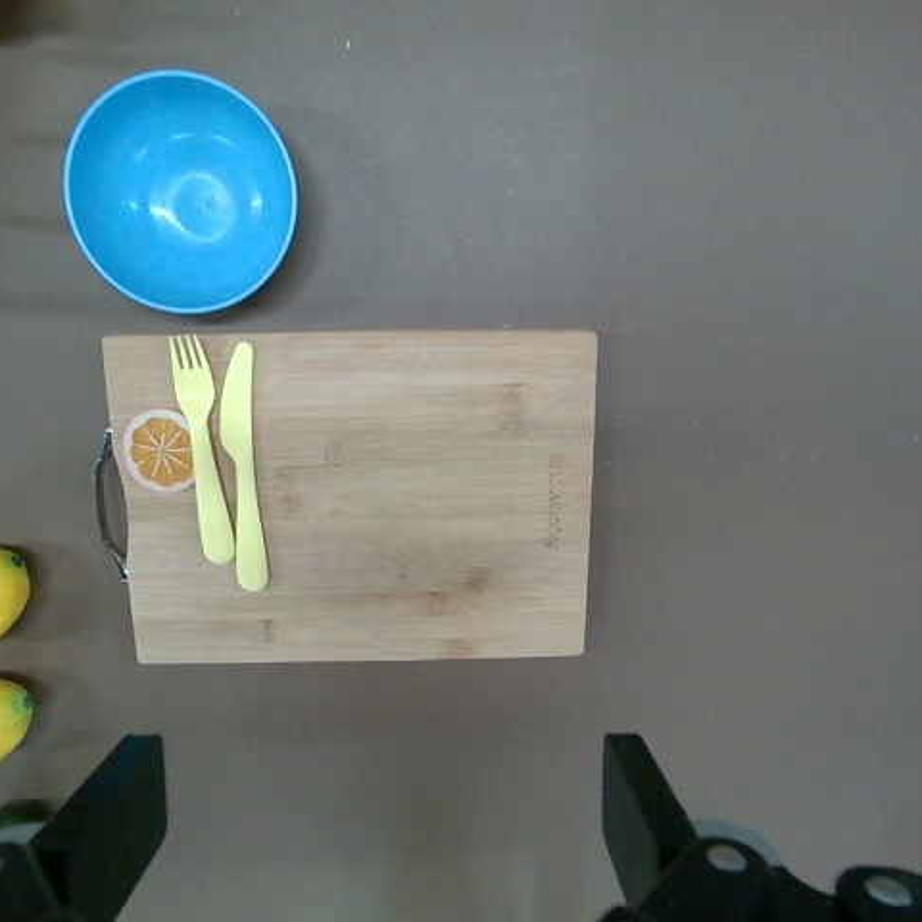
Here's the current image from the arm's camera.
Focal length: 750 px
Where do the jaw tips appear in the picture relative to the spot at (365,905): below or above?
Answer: above
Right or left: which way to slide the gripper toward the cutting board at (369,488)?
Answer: left
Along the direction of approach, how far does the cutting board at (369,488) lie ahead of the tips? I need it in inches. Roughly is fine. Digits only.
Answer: 14
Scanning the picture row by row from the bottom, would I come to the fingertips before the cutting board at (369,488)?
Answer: yes
